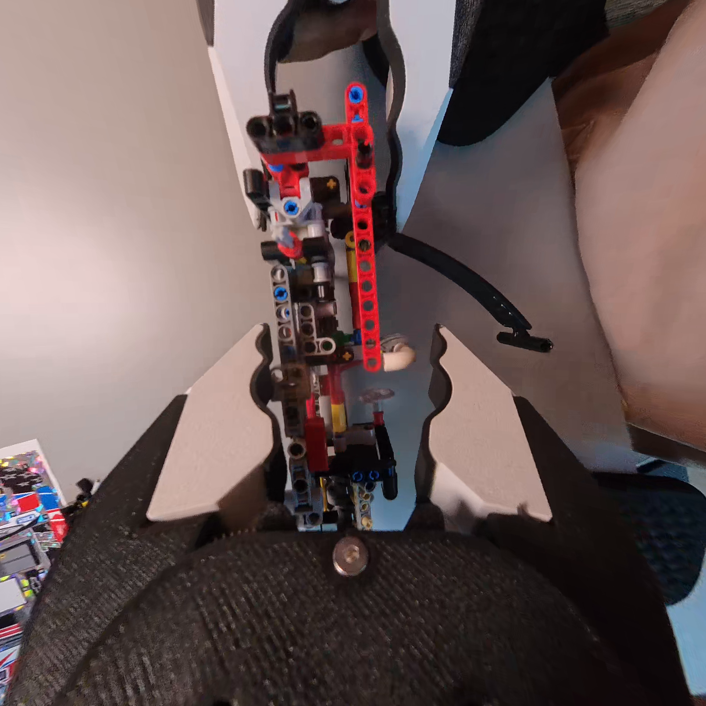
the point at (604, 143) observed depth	21.3 centimeters.
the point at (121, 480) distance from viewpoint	6.5 centimeters.
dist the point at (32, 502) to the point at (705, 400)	49.5 centimeters.
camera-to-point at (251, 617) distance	4.3 centimeters.
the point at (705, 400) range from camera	22.1 centimeters.
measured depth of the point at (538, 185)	23.6 centimeters.
